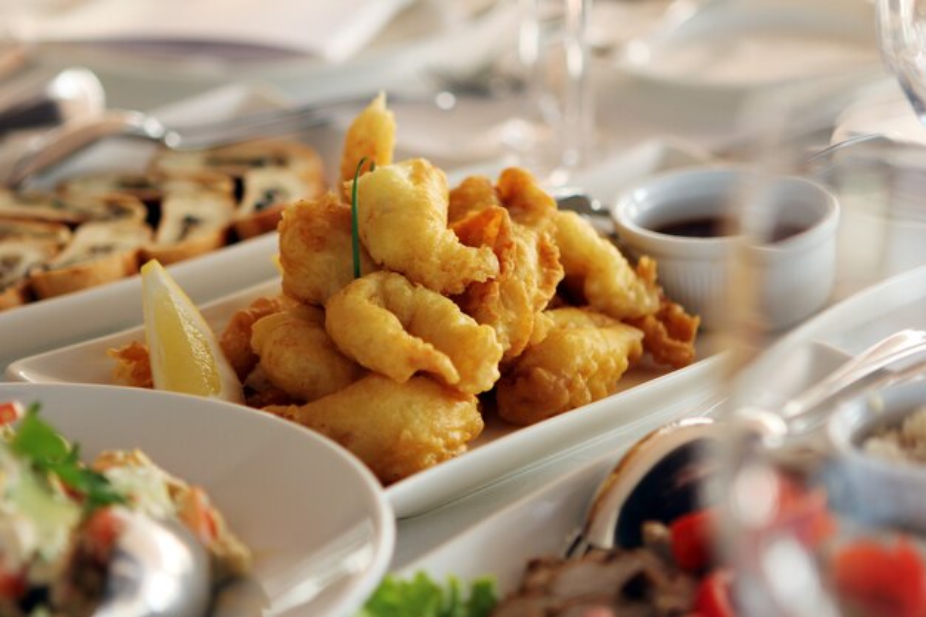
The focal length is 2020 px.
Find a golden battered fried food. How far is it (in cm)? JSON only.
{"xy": [394, 423], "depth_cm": 64.8}
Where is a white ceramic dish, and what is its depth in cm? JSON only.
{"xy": [487, 446], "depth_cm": 64.2}
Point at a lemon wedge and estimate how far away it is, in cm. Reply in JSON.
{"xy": [182, 342], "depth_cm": 69.5}
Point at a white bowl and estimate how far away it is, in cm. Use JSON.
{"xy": [712, 256], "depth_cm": 75.0}
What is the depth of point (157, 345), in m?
0.693
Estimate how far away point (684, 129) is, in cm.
97.2
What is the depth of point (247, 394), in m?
0.703
